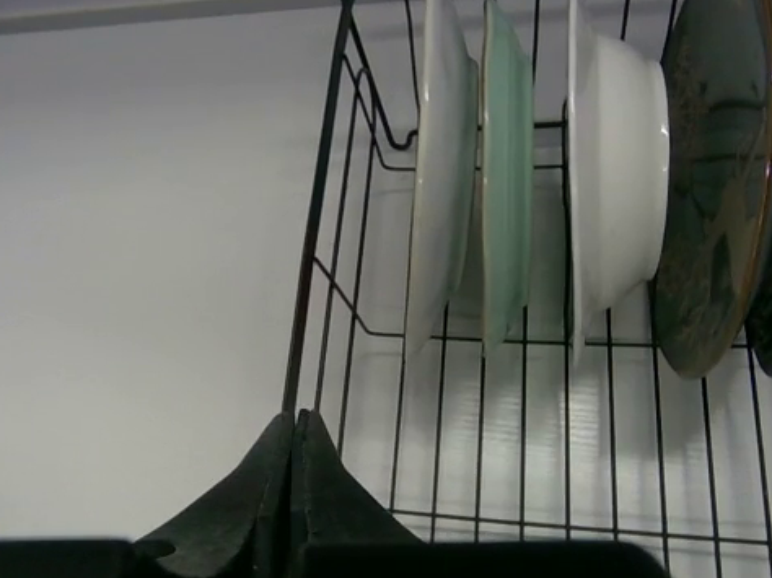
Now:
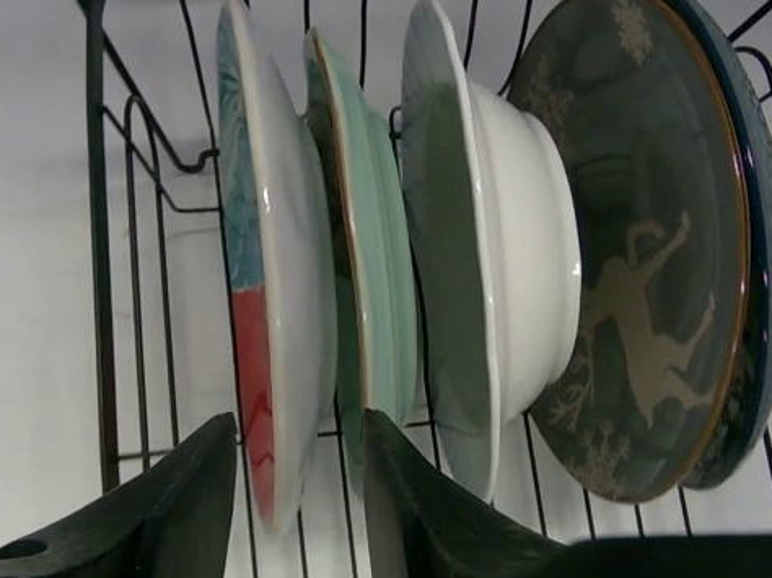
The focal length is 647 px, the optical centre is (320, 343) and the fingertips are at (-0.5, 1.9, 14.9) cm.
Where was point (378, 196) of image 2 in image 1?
[509, 102]
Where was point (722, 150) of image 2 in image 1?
[767, 66]
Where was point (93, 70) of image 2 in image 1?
[340, 33]
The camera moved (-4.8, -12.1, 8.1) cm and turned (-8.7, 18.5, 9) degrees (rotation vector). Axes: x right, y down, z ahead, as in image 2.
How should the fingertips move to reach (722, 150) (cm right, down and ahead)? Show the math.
Match in image 1: (767, 66)
Lens distortion: small
With the camera's turn undone = (767, 66) rotated by (8.7, -18.5, -9) degrees = (480, -57)
Shift in x = 480 - 722 = -242 px
Pixels from centre = 480 - 320 = 160 px
Depth = (focal length * move right - pixels from centre * move ahead) / shift = (647 * (-4.8) - 160 * 8.1) / (-242) = (-3105.6 - 1296) / (-242) = -4401.6 / (-242) = 18.2 cm
Right of the camera ~ 11.5 cm
Down from the camera ~ -5.5 cm
Offset = (right, down, depth) - fingertips = (11.5, -5.5, 18.2) - (-0.5, 1.9, 14.9) = (12.0, -7.4, 3.3) cm
Between the fingers? no
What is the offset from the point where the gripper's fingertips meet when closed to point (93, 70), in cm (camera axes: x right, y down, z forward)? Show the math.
Match in image 1: (340, 33)
Lens distortion: small
With the camera's turn undone = (340, 33) rotated by (8.7, -18.5, -9) degrees = (51, -104)
Shift in y = -104 - 70 = -174 px
Pixels from centre = -104 - 343 = -447 px
Depth = (focal length * move down - pixels from centre * move ahead) / shift = (647 * (-12.1) - (-447) * 8.1) / (-174) = (-7828.7 - (-3620.7)) / (-174) = -4208 / (-174) = 24.2 cm
Right of the camera = (x - centre x) * depth / focal length = (93 - 320) * 24.2 / 647 = -8.5 cm
Down from the camera = (y - centre y) * depth / focal length = (70 - 343) * 24.2 / 647 = -10.2 cm
Offset = (right, down, depth) - fingertips = (-8.5, -10.2, 24.2) - (-0.5, 1.9, 14.9) = (-8.0, -12.1, 9.3) cm
Between the fingers? no
